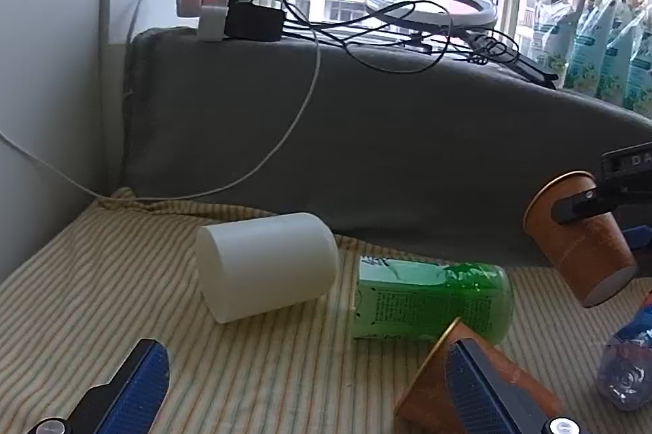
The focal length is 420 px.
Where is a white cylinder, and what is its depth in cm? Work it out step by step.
Pixel: (257, 266)
Opposite edges: (258, 218), (277, 308)
Size in the image = sqrt((277 - 258)^2 + (308 - 218)^2) = 92 px
True size: about 6.8 cm
Distance = focal length * true size / size in the image = 420 * 6.8 / 92 = 31.0 cm
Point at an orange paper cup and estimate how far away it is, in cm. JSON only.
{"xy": [589, 253], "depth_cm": 23.9}
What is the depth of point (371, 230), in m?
0.47
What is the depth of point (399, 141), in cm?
43.0
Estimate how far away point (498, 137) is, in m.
0.41
